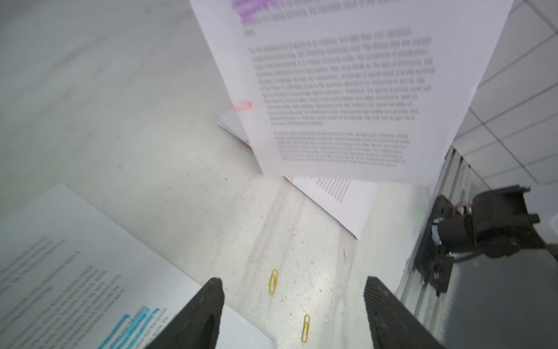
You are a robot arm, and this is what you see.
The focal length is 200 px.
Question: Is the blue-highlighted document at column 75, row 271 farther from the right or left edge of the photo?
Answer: Right.

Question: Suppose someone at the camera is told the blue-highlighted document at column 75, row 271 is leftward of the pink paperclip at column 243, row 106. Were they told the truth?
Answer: Yes.

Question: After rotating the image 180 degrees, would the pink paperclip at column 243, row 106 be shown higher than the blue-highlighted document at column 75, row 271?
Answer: No.

